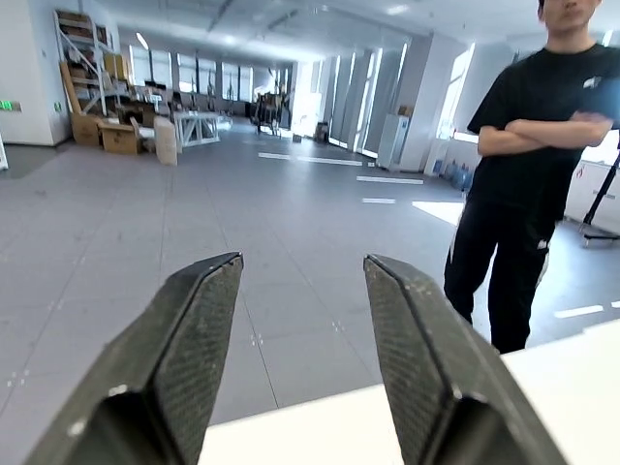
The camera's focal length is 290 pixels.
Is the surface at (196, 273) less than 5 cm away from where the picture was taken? nope
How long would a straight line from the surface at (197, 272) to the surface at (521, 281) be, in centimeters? 135.6 cm
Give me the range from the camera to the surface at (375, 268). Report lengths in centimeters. 8.7 cm
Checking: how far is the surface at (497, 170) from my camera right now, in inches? 42.0 in
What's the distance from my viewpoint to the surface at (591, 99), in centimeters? 85.5 cm
